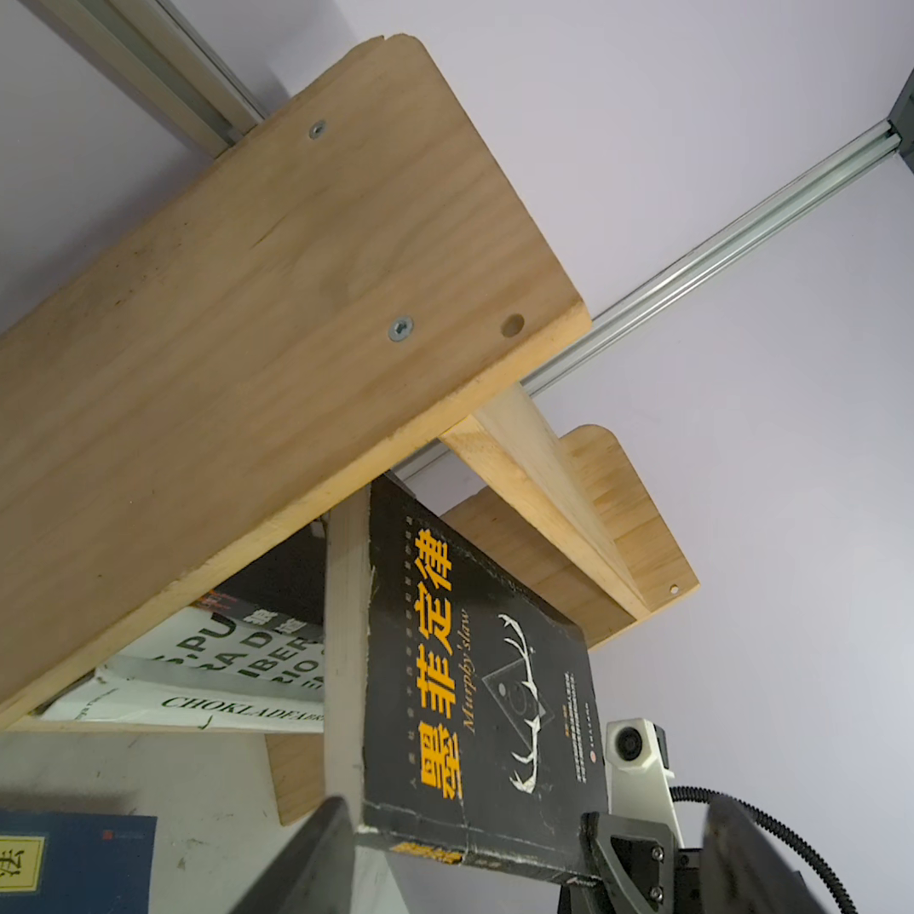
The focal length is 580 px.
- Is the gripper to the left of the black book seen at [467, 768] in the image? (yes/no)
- no
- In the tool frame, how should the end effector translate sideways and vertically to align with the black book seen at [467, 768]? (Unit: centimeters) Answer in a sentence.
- Shift 2.6 cm left and 11.4 cm down.
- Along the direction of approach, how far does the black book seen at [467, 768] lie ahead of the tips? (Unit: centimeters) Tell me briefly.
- Roughly 10.8 cm ahead of the tips.
